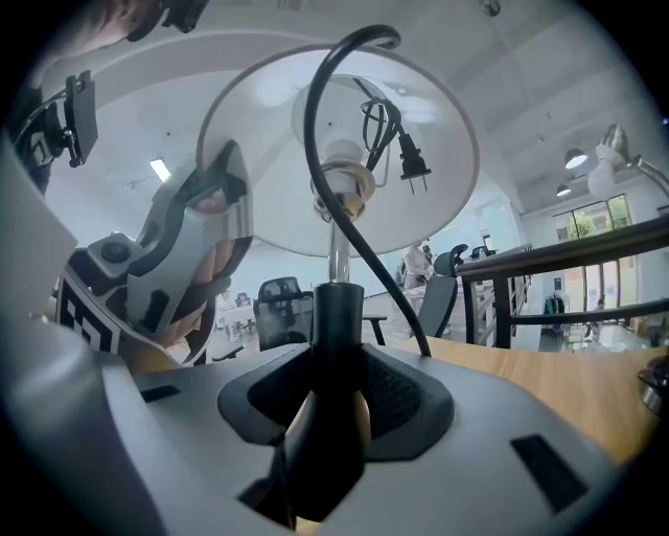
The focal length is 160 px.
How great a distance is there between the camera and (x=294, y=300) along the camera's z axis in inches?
44.63

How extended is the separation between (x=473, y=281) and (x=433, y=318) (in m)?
0.27

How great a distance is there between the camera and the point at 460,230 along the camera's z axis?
413.3 centimetres

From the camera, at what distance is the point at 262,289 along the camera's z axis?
1162 mm

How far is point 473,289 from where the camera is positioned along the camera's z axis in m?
0.55

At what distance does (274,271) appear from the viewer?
197.68 inches

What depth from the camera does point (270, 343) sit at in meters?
1.07

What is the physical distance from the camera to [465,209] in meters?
3.90

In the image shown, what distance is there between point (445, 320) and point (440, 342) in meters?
0.12

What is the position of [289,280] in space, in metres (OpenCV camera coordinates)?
(-0.349, 0.092, 1.164)

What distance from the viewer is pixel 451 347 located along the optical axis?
446 millimetres

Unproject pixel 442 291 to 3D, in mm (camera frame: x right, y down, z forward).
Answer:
(534, 118, 694)

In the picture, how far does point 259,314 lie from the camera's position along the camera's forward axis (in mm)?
1126

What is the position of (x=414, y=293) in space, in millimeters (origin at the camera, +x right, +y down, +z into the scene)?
(931, 303, 1731)

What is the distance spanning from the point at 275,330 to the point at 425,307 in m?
1.05
